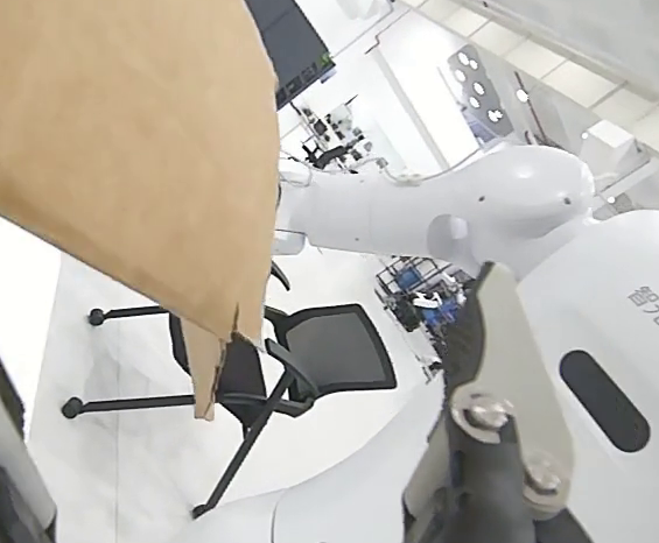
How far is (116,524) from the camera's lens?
1.460 m

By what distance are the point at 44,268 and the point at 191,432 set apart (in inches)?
59.94

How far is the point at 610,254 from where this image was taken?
0.412 metres

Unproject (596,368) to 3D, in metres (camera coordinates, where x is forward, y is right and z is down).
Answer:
(0.369, 0.160, 0.059)

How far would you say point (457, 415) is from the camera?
9.3cm

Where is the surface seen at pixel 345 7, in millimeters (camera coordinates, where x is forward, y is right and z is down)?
(6606, 202, -3115)

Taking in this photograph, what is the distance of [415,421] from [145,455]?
59.84 inches

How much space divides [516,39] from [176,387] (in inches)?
226.30

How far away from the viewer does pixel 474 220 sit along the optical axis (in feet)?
1.836

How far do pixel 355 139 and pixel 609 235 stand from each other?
6.075 metres

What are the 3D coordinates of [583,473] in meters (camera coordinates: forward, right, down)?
(0.353, 0.146, 0.117)

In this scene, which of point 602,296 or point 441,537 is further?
point 602,296

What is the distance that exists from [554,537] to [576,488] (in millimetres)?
297

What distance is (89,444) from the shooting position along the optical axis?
1.536 metres

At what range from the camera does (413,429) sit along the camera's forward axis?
0.457 meters

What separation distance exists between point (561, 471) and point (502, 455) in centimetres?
1.2

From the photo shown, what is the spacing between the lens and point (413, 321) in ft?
21.957

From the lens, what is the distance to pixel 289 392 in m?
1.667

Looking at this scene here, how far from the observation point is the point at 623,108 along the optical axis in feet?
17.986
